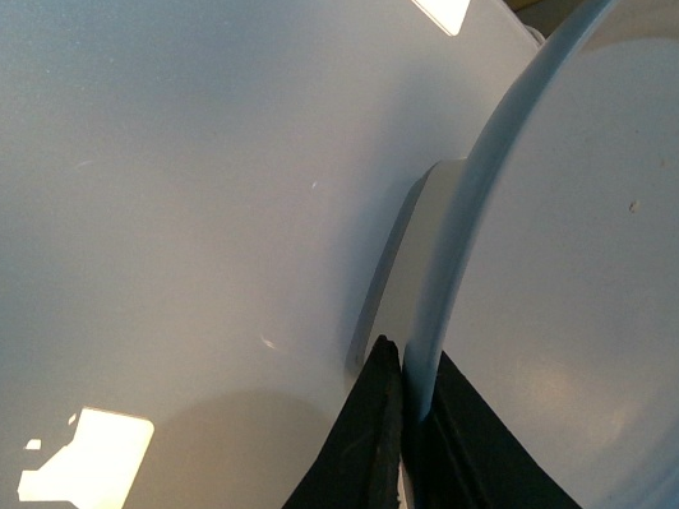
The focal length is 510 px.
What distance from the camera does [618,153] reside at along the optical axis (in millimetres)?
129

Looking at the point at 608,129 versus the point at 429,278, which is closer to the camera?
the point at 429,278

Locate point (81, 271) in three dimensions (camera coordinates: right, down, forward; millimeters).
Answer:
(-169, 11, 338)

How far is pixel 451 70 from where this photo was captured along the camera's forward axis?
516 millimetres

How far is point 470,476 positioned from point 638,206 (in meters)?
0.107

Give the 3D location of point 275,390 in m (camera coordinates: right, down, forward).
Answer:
(-0.052, 0.111, 0.420)

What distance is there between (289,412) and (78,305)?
0.185 m

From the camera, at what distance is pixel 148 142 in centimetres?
35.7

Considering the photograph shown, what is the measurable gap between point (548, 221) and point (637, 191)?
0.115 ft

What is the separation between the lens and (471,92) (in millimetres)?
534

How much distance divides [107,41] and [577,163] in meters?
0.326

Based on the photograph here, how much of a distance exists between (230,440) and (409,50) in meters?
0.383

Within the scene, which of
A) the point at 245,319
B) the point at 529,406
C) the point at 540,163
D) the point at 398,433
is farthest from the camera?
the point at 245,319

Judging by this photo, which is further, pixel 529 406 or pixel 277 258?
pixel 277 258

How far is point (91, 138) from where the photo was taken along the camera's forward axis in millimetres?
336

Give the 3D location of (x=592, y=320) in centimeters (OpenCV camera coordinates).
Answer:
(7.2, 1.9, 14.1)

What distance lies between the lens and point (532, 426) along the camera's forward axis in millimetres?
140

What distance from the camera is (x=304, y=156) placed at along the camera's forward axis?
42.6 centimetres

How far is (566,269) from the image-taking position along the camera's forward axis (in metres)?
0.130

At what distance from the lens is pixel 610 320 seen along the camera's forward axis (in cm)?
14.6

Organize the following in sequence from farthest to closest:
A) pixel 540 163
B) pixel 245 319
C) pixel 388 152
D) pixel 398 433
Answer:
pixel 388 152 → pixel 245 319 → pixel 540 163 → pixel 398 433

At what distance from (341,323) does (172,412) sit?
0.509 feet
